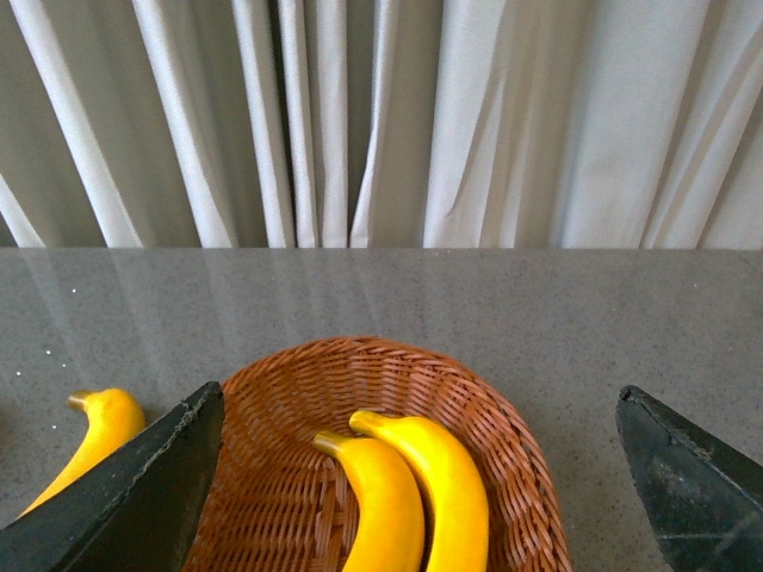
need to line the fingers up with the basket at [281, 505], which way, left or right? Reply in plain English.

For the basket, it's left.

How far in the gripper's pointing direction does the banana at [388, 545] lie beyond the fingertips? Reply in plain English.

7.5 cm from the fingertips.

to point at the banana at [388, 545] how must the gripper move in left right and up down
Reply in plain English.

Go 0.5 cm left and 17.4 cm down.

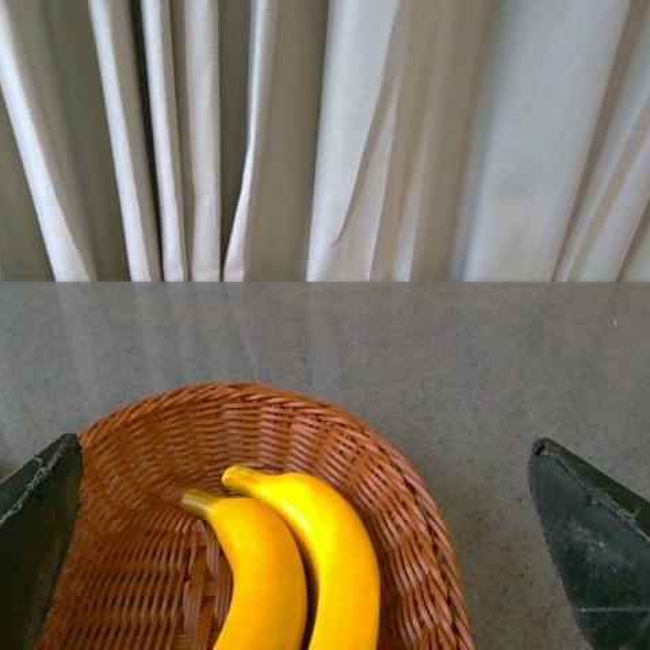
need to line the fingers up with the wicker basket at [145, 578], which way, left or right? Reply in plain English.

For the wicker basket, it's left.

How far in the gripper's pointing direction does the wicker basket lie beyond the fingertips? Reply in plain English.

12.8 cm from the fingertips.

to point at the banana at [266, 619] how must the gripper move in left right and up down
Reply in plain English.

Go 0.6 cm left and 17.4 cm down.

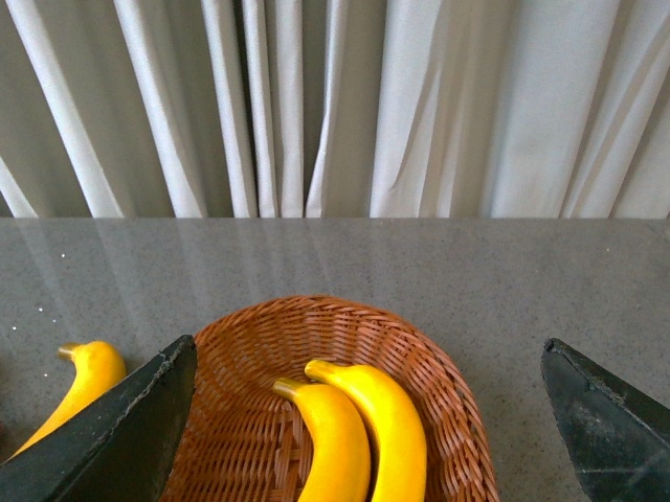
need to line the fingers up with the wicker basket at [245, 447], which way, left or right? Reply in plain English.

For the wicker basket, it's left.

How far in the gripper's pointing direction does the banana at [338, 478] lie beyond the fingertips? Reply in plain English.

7.5 cm from the fingertips.

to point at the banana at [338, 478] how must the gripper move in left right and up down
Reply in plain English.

Go 0.6 cm left and 17.5 cm down.

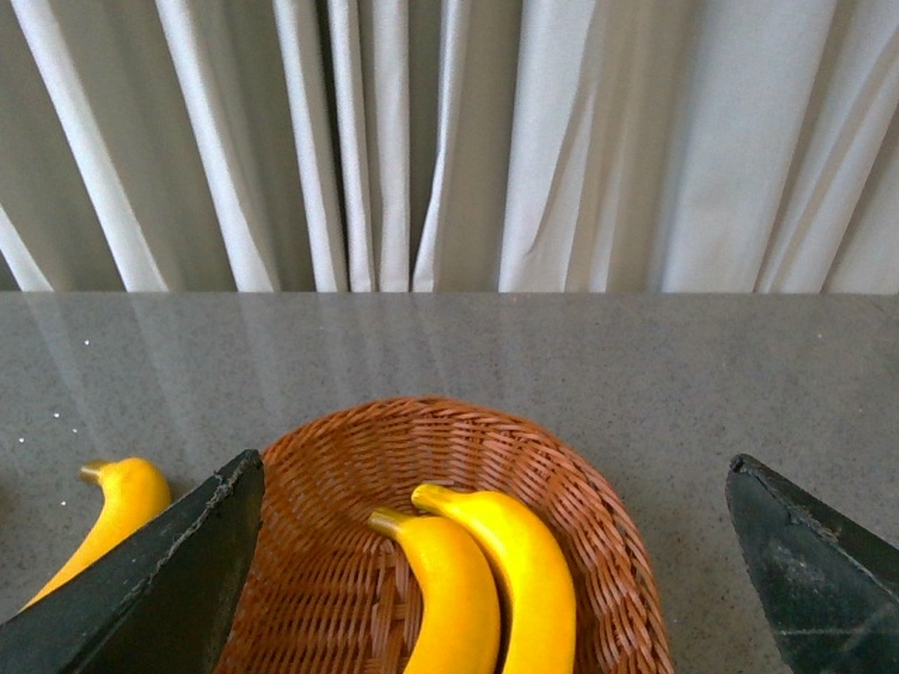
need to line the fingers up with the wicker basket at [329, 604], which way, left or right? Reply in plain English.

For the wicker basket, it's left.

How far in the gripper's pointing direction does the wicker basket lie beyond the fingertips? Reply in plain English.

12.5 cm from the fingertips.

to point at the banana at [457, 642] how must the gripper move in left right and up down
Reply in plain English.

Go 0.5 cm left and 17.4 cm down.

